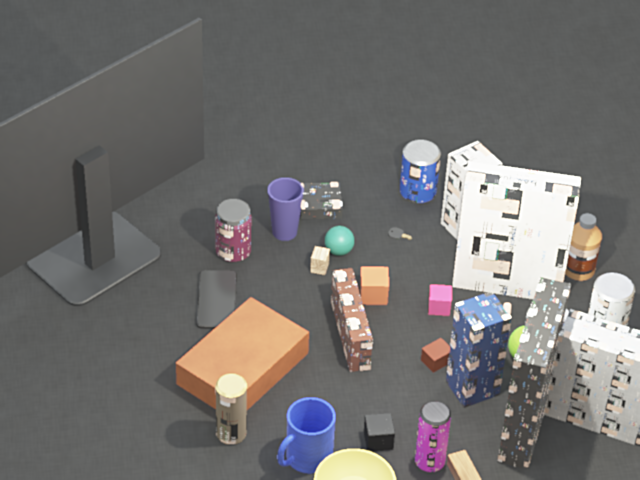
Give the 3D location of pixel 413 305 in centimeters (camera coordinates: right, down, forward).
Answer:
(17.7, 12.4, 338.8)

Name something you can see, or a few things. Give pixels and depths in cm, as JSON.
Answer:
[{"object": "box", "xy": [514, 229], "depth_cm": 329.4}, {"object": "block", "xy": [379, 432], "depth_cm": 310.5}]

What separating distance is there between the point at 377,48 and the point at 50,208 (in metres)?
0.985

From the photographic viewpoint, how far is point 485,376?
317.5 cm

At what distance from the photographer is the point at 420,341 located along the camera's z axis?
130.83 inches

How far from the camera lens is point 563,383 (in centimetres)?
313.2

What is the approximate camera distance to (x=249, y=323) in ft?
10.700

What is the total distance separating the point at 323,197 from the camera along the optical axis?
11.654 feet

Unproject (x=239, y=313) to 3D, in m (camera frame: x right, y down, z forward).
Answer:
(-0.147, 0.135, 3.278)

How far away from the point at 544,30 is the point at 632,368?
1.185 meters

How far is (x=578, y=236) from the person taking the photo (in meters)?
3.386

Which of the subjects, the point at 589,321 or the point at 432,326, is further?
the point at 432,326

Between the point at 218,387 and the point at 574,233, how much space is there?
0.784 m

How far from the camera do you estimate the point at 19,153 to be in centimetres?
312.2

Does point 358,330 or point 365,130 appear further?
point 365,130

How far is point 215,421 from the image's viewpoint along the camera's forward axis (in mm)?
3171

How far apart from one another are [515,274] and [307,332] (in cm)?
42.3
